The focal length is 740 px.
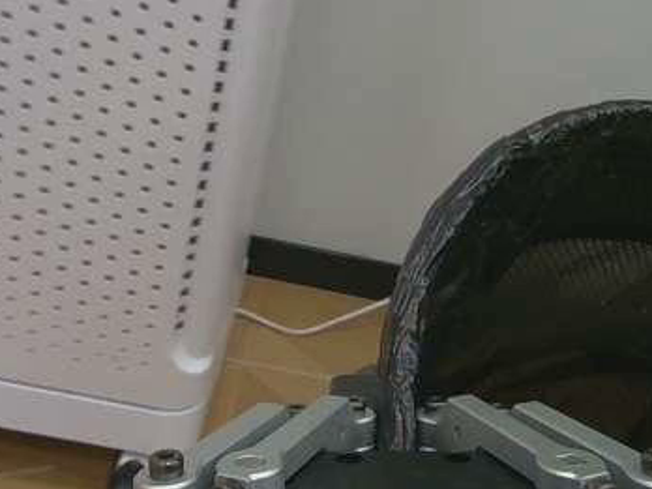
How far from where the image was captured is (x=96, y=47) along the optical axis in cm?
47.8

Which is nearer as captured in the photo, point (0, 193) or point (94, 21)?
point (94, 21)

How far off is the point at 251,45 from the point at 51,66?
0.131m

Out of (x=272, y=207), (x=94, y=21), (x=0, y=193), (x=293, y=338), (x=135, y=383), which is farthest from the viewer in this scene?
(x=272, y=207)

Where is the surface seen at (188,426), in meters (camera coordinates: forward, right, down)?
(0.592, -0.108, 0.143)

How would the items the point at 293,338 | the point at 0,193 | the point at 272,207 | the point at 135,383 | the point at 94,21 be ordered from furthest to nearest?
the point at 272,207 → the point at 293,338 → the point at 135,383 → the point at 0,193 → the point at 94,21

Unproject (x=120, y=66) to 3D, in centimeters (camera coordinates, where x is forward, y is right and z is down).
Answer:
(48.2, -13.4, -11.6)

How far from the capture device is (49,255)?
533mm

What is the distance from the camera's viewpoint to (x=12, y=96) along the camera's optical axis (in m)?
0.491

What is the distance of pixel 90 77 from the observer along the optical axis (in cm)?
48.6

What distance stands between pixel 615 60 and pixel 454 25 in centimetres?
22.0

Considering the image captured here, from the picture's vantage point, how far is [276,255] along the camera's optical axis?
1057mm

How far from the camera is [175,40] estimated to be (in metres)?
0.475

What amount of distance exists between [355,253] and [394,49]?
29.2 centimetres

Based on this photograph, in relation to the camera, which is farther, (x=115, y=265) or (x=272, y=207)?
(x=272, y=207)

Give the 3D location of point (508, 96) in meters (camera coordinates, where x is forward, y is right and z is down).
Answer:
(0.974, 0.244, -0.198)

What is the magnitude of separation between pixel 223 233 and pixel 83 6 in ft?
0.587

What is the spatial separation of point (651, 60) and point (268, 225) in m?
0.561

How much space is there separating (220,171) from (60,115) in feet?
0.365

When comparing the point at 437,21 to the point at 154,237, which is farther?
the point at 437,21

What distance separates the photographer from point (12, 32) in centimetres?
47.6

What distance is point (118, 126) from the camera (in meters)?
0.497

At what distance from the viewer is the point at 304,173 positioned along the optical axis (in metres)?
1.022
